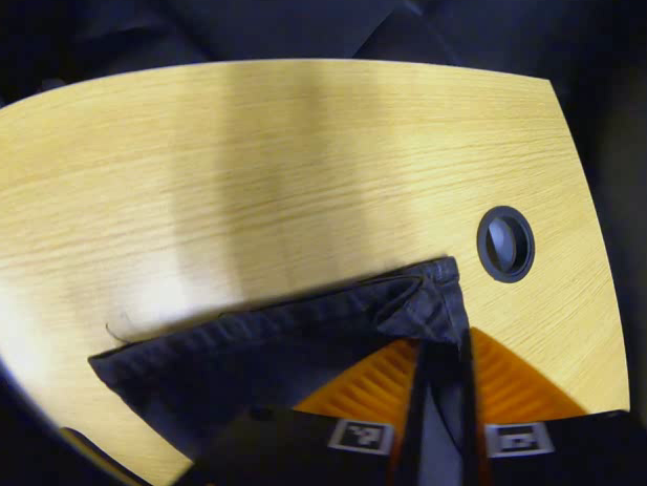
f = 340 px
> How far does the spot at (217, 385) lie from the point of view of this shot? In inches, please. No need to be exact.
5 inches
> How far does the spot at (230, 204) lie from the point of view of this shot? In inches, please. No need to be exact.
6 inches
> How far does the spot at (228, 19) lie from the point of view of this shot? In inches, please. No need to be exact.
19 inches
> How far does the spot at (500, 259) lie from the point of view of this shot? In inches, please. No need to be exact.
8 inches
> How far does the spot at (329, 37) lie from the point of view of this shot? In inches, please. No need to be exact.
19 inches
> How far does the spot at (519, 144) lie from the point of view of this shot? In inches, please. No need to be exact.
9 inches
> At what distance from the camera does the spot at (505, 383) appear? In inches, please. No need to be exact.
3 inches
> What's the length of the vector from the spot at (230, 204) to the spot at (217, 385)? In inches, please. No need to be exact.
4 inches
